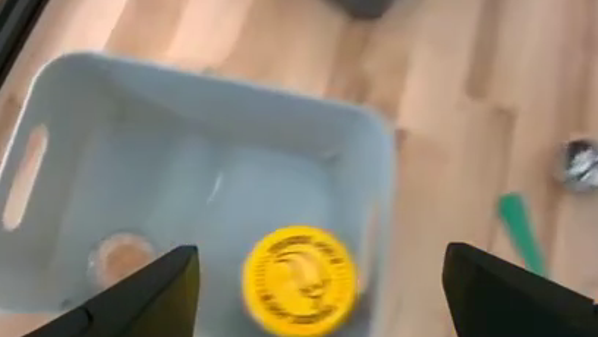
The straight-line distance between the spot at [60, 236] and the pale bin at pixel [371, 169] is 20 centimetres.
The distance from the camera to the pale bin at pixel [371, 169] comes out to 28 centimetres.
Between the yellow-lidded jar at pixel [299, 277] and the spot at [60, 236], the more distant from the lens is the spot at [60, 236].
The spot at [49, 161] sits 26 centimetres from the camera.
Comparing the spot at [295, 276] with the spot at [159, 207], the object at greater depth is the spot at [159, 207].
The distance from the camera to the spot at [38, 19] exceeds that to the spot at [122, 73] by 8 centimetres.
The camera is separated from the spot at [164, 76] by 26 centimetres.
